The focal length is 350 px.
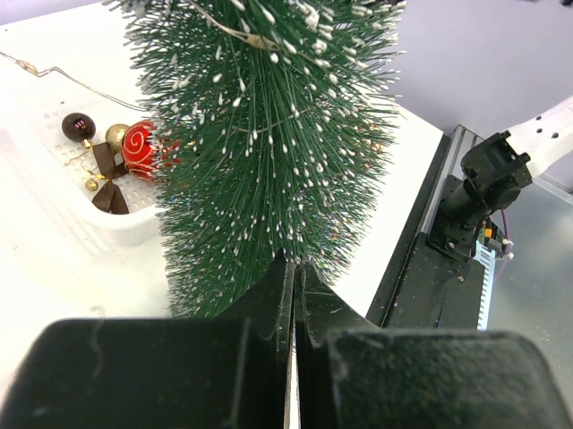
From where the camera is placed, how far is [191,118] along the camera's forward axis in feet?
0.433

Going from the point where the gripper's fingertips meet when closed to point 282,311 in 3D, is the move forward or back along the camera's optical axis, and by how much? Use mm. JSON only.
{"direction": "back", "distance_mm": 65}

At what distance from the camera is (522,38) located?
0.641 m

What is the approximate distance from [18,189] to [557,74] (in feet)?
2.898

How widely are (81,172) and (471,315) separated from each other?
53.7 cm

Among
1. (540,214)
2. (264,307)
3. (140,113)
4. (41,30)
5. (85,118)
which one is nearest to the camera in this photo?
(264,307)

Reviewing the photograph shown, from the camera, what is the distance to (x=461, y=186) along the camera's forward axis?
1.802 feet

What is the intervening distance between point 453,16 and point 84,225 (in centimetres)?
72.9

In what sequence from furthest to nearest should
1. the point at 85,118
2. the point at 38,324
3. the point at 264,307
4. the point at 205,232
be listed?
the point at 85,118 > the point at 38,324 > the point at 205,232 > the point at 264,307

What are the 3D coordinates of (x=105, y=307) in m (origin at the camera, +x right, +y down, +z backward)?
(-0.185, 0.093, -0.346)

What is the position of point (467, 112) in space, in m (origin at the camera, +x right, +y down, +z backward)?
(0.393, -0.229, -0.771)

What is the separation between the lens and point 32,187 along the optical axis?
0.398 metres

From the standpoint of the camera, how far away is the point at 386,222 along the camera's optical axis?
54.5 centimetres

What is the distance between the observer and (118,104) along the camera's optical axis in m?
0.508

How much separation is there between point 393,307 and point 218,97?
397mm

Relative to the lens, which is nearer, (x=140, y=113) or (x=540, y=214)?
(x=140, y=113)

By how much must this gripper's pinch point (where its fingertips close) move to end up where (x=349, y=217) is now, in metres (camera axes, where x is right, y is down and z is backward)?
(0.025, -0.018, -0.007)

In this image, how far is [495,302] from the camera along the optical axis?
0.506 metres

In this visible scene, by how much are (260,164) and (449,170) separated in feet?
2.082

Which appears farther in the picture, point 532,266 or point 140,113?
point 532,266

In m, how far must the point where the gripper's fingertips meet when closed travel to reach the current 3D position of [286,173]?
0.039

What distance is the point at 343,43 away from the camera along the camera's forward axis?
118mm

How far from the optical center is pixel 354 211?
15.6 centimetres

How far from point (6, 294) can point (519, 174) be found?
60.4 centimetres

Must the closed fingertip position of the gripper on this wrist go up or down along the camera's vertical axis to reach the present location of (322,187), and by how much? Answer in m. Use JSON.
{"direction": "up", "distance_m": 0.030}

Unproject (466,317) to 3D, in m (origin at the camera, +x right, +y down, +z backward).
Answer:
(0.238, 0.139, -0.469)

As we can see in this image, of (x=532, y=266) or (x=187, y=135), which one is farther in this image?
(x=532, y=266)
